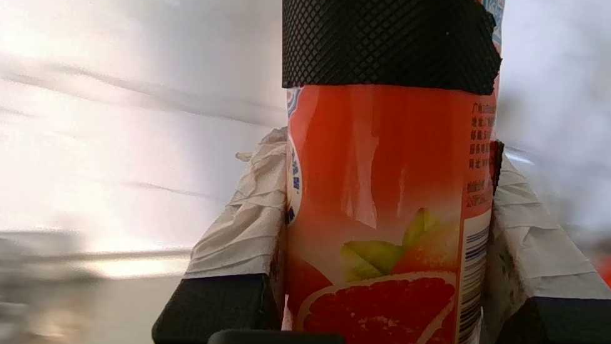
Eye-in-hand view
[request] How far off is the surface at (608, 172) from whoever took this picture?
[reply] Roughly 0.521 m.
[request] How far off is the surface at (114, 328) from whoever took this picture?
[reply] Roughly 0.540 m.
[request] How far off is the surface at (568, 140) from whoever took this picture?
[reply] Roughly 0.477 m.
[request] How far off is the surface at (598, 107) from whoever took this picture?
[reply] Roughly 0.448 m.
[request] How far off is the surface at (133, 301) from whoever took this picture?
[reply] Roughly 0.567 m.
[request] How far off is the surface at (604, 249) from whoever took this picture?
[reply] Roughly 0.617 m.
